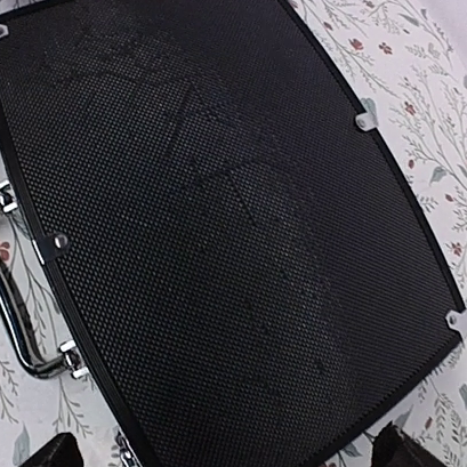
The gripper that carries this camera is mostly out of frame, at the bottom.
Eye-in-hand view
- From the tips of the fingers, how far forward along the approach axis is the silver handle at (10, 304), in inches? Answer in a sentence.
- The axial distance from the jaws to the silver handle at (10, 304) is 4.1 inches.
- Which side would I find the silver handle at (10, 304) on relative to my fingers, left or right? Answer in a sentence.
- Horizontally, the silver handle at (10, 304) is offset from the gripper to the left.
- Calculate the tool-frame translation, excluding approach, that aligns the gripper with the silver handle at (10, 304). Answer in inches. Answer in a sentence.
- In the tool frame, pointing the fingers straight at the silver handle at (10, 304) calls for a shift of 4.7 inches to the left and 0.8 inches down.
